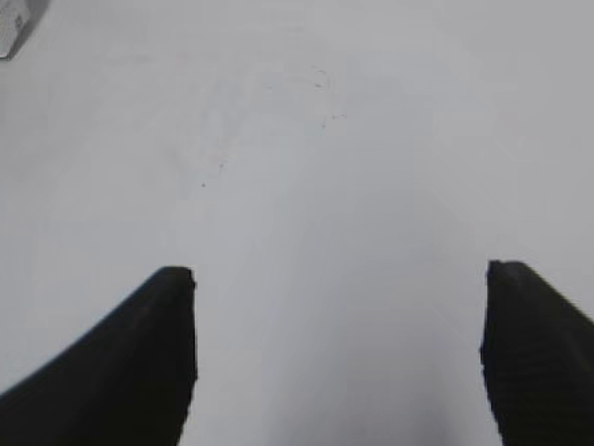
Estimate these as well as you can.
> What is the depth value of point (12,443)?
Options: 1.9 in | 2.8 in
2.8 in
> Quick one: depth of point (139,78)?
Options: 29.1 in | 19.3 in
19.3 in
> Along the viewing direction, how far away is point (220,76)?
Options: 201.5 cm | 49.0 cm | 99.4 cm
49.0 cm
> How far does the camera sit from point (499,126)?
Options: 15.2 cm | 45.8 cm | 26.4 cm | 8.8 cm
45.8 cm
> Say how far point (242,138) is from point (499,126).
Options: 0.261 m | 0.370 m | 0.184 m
0.184 m
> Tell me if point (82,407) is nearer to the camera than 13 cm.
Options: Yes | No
Yes
